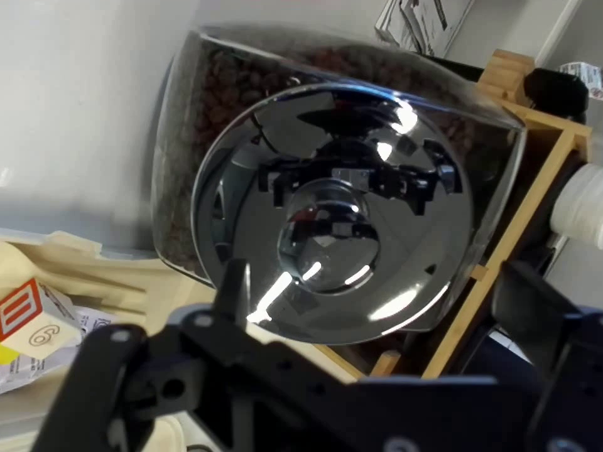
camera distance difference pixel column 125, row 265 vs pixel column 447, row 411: 22.3 cm
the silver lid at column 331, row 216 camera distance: 20.3 cm
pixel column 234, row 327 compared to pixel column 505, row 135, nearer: Pixel column 234, row 327
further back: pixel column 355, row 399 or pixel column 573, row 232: Pixel column 573, row 232
